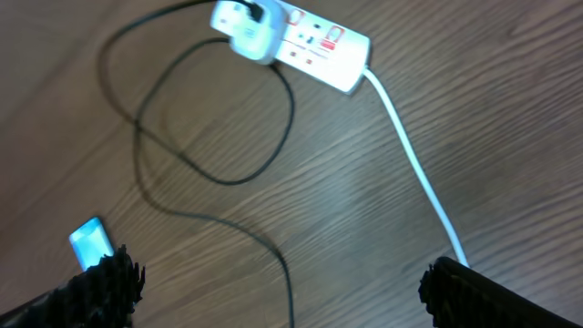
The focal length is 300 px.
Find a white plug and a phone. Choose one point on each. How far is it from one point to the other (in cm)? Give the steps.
White plug: at (258, 35), depth ≈ 32.7 cm
Phone: at (89, 241), depth ≈ 48.4 cm
Offset in the image plane ≈ 40.1 cm
Depth offset = 48.4 - 32.7 = 15.7 cm
Straight-line distance = √(offset in the image plane² + depth offset²) = √(40.1² + 15.7²) = 43.1 cm
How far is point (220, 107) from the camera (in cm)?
41.0
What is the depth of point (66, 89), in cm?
50.6
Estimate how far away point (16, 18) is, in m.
0.537
